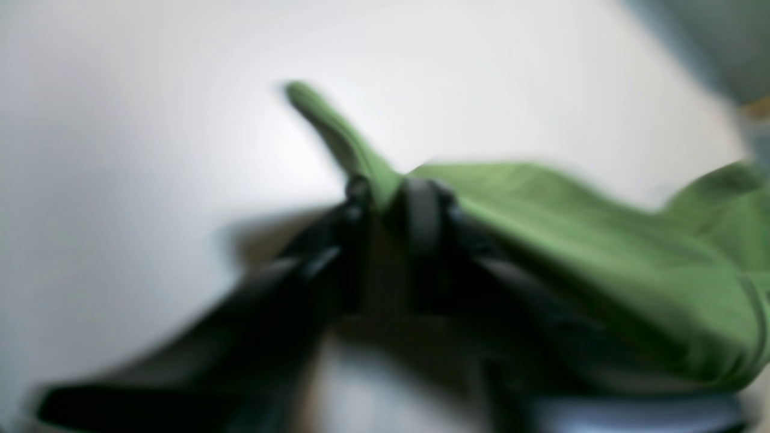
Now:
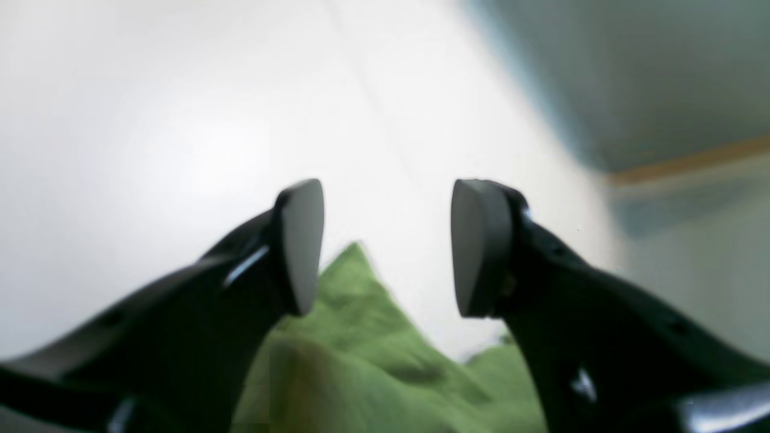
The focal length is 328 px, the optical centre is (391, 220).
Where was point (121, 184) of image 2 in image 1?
[317, 61]
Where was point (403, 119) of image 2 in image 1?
[509, 33]
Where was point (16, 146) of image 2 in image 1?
[260, 32]
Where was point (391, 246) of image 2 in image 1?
[508, 132]
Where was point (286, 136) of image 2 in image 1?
[416, 39]
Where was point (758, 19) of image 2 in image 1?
out of view
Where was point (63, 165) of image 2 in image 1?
[285, 46]
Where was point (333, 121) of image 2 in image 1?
[450, 30]
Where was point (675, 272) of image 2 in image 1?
out of view
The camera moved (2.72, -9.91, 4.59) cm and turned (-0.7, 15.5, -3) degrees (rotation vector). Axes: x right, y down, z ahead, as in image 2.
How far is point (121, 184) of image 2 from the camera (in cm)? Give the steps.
Same point in image 1: (317, 61)
Lens distortion: small
Without the rotation = (317, 61) rotated by (0.7, -15.5, 3) degrees = (224, 33)
Disparity in y = 33 - 184 = -151 px
Pixels from centre = 33 - 220 = -187 px
Depth = (focal length × move down - pixels from centre × move ahead) / disparity = (328 × (-9.91) - (-187) × 4.59) / (-151) = (-3250.48 - (-858.33)) / (-151) = -2392.15 / (-151) = 15.8 cm
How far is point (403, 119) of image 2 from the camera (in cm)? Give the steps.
Same point in image 1: (509, 33)
Lens distortion: small
Without the rotation = (509, 33) rotated by (0.7, -15.5, 3) degrees = (425, 43)
Disparity in y = 43 - 119 = -76 px
Pixels from centre = 43 - 220 = -177 px
Depth = (focal length × move down - pixels from centre × move ahead) / disparity = (328 × (-9.91) - (-177) × 4.59) / (-76) = (-3250.48 - (-812.43)) / (-76) = -2438.05 / (-76) = 32.1 cm
